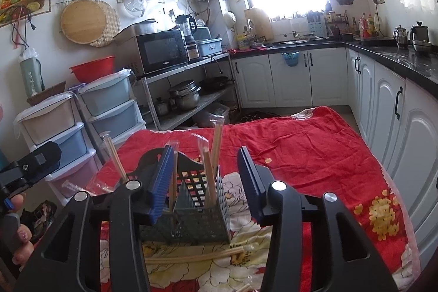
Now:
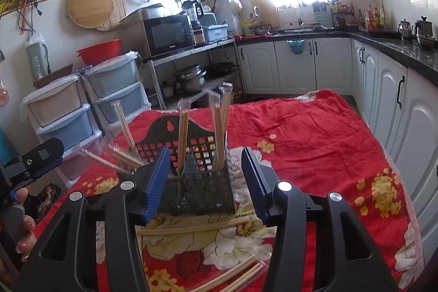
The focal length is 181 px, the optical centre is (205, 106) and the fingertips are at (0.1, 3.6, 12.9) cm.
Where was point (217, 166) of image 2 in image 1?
[209, 203]
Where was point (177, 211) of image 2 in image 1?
[171, 241]
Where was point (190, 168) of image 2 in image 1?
[182, 201]
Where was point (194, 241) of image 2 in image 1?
[189, 271]
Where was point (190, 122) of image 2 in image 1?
[180, 155]
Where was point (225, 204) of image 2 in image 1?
[219, 235]
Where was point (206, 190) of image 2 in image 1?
[199, 224]
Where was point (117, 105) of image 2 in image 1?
[105, 135]
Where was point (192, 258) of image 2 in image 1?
[188, 287]
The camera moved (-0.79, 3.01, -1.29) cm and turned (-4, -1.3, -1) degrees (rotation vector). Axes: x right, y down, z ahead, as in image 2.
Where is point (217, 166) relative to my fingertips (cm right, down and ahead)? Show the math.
Match in image 1: (209, 203)
Lens distortion: too large to triangulate
Depth by eye ≈ 22.2 cm
Right of the camera ≈ 1.5 cm
Down from the camera ≈ 7.6 cm
From the fingertips = (right, down, depth) − fingertips = (1.5, 7.6, 22.2) − (0.1, 3.6, 12.9) = (1.4, 4.0, 9.3) cm
Would closing now pinch that exact spot? no
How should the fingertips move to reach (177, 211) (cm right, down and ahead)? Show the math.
Match in image 1: (171, 241)
Lens distortion: too large to triangulate
Depth by eye ≈ 27.0 cm
Right of the camera ≈ -4.9 cm
Down from the camera ≈ 18.0 cm
From the fingertips = (right, down, depth) − fingertips = (-4.9, 18.0, 27.0) − (0.1, 3.6, 12.9) = (-5.0, 14.4, 14.1) cm
Would closing now pinch that exact spot? no
